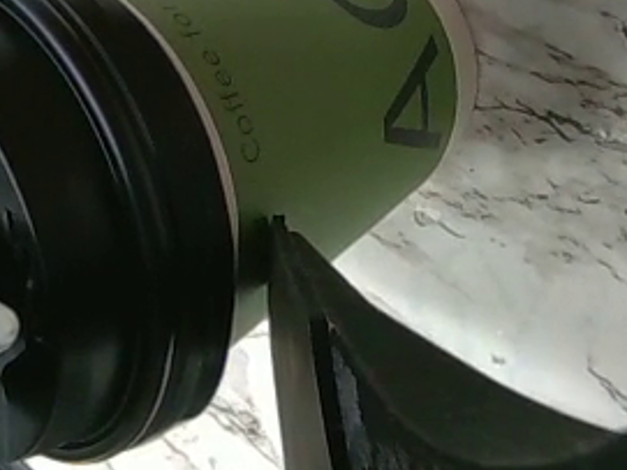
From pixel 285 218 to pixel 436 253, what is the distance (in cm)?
9.6

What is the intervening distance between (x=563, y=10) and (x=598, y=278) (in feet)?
0.196

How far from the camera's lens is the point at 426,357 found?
0.096 metres

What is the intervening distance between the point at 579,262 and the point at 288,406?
11.2cm

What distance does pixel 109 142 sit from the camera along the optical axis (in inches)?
4.87

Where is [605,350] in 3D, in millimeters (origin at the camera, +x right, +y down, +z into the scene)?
(64, 25, 219)

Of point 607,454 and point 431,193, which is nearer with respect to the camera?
point 607,454

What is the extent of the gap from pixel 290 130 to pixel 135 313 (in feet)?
0.134

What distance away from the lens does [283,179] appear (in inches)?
5.84

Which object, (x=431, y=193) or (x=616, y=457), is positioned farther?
(x=431, y=193)

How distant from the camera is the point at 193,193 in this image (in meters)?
0.130

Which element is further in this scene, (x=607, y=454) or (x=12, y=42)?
(x=12, y=42)

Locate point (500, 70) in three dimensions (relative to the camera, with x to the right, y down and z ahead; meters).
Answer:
(0.041, -0.037, 0.209)

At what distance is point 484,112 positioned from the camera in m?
0.215

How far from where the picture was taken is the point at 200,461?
33.4 centimetres

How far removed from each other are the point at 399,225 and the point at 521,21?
64 millimetres

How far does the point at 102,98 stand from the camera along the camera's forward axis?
0.124 meters

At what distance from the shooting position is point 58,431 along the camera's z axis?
0.137 meters

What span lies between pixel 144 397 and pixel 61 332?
0.063 ft

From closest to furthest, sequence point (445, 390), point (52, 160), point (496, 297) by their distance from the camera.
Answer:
point (445, 390) → point (52, 160) → point (496, 297)

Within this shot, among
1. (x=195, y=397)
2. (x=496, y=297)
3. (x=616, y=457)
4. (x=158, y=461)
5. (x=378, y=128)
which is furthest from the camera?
(x=158, y=461)

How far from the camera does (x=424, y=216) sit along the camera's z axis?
0.235 m

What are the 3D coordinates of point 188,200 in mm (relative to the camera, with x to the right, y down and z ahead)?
(-18, -5, 130)
